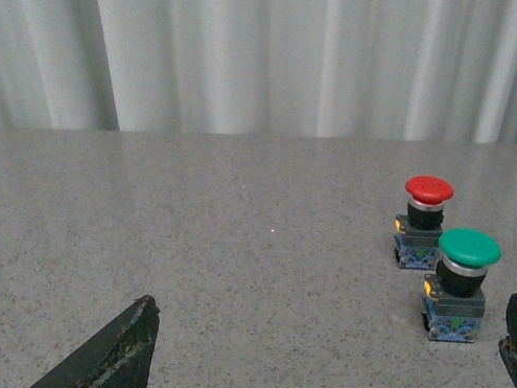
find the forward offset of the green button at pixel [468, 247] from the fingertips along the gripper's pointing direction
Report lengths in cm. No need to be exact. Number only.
14
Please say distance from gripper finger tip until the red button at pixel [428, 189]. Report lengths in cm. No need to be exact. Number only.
26
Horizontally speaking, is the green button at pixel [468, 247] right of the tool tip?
Yes
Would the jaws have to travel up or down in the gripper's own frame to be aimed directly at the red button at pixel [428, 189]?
down
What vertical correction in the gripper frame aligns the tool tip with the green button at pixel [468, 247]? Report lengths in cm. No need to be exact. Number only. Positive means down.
8
